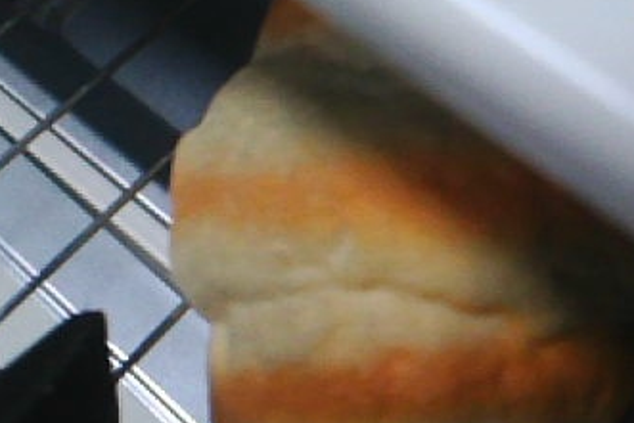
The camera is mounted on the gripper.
How far are the gripper fingertips from the bread? Report lengths in m. Answer in JSON.
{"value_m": 0.010}
